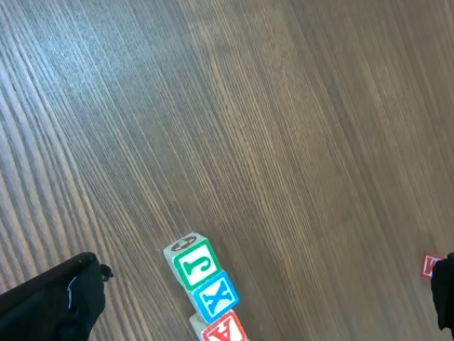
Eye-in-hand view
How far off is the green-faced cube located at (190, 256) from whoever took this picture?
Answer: Roughly 25.8 centimeters.
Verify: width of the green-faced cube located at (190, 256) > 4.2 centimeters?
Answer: no
